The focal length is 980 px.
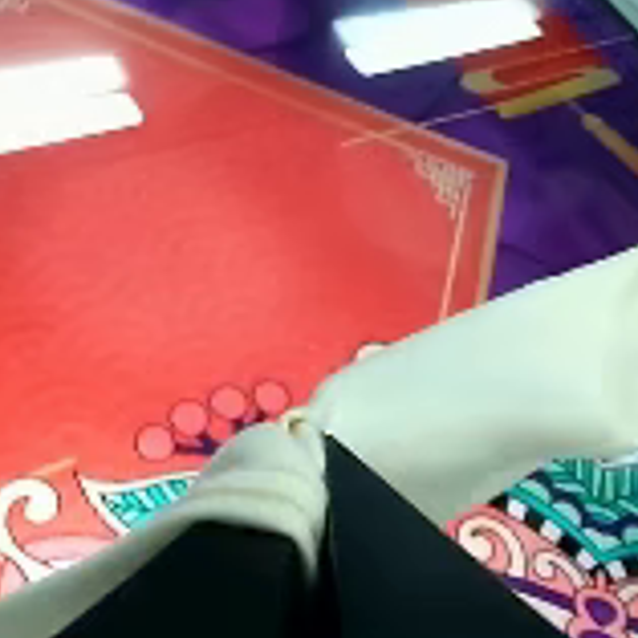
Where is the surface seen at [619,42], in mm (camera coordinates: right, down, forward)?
(374, -344, 1219)

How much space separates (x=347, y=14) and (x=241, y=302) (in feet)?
1.424

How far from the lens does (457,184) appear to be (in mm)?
988

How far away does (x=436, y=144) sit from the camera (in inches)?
40.00

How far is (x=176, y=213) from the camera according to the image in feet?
2.844

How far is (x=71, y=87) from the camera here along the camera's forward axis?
3.009ft

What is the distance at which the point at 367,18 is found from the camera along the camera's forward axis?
43.44 inches

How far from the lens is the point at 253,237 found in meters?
0.875

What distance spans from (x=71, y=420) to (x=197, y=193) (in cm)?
26.0

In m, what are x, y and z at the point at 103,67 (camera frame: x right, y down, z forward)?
(-0.208, -0.244, 0.943)

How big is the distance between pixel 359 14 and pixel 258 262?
393mm

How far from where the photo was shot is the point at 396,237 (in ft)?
3.027

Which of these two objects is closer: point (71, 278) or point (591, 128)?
point (71, 278)

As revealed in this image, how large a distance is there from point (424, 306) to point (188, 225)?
0.223 metres

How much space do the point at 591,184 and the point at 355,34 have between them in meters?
0.305

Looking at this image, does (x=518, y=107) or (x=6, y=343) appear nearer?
(x=6, y=343)

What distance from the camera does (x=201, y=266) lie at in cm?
84.1

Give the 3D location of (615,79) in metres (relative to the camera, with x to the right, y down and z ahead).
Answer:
(0.354, -0.286, 1.168)

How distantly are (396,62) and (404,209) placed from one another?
0.214 metres

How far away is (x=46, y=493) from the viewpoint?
2.261ft

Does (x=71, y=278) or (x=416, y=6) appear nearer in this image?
(x=71, y=278)
